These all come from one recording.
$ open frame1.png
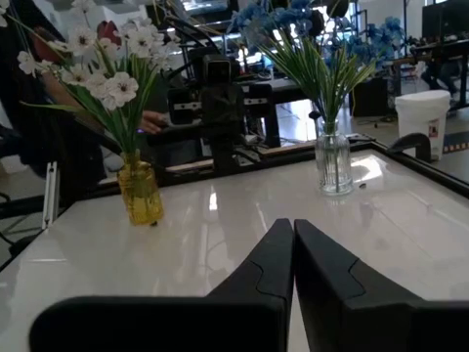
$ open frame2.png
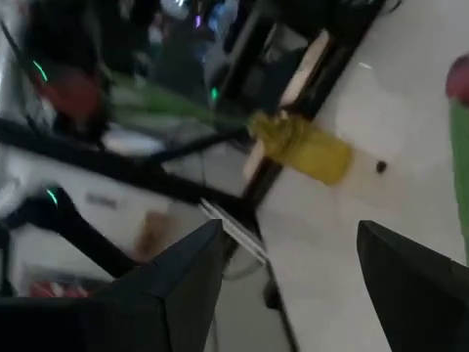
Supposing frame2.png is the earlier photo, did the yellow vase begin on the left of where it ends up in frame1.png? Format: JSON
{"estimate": "no"}
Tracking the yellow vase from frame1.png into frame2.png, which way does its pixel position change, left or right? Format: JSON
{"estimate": "right"}
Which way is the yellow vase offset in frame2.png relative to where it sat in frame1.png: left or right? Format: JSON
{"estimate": "right"}
